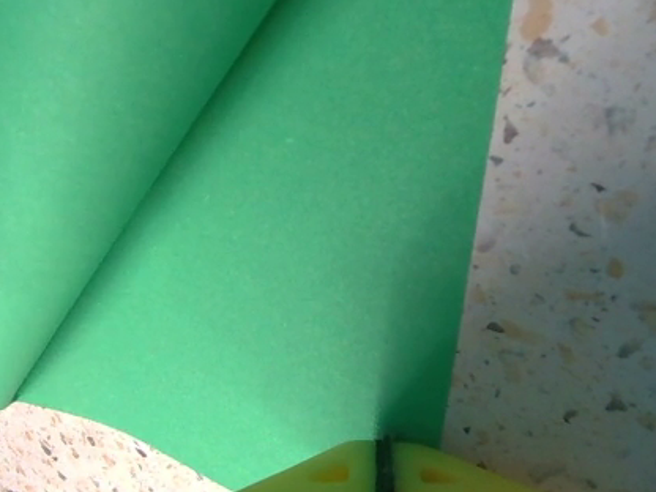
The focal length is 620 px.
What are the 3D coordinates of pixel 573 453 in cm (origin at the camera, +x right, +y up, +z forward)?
(3.1, -2.6, 7.5)

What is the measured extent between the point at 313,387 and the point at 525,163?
1.93 inches

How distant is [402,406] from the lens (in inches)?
3.46

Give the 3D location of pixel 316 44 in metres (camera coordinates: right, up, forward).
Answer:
(-0.001, 0.024, 0.074)

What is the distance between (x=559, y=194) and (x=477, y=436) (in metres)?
0.04

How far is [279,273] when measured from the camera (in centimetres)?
9.1

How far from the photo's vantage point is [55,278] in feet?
0.34

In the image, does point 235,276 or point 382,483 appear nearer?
point 382,483

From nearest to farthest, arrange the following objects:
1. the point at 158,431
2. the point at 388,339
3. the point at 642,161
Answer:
the point at 642,161
the point at 388,339
the point at 158,431

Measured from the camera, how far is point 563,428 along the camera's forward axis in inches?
2.95

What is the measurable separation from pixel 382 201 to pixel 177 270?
41 mm

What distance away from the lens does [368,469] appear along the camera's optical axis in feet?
0.26

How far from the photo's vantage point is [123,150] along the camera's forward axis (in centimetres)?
8.6

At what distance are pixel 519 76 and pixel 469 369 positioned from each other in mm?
38

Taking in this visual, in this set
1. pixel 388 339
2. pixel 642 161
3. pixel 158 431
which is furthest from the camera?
pixel 158 431

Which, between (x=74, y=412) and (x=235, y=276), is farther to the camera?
(x=74, y=412)

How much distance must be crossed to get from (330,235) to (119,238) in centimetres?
4.2

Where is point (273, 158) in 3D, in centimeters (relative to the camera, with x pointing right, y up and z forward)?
(-0.7, 1.2, 8.4)

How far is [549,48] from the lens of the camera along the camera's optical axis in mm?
61

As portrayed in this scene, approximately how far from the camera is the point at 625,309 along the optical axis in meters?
0.07

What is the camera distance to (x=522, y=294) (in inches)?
2.84

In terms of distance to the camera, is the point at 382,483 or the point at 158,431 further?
the point at 158,431
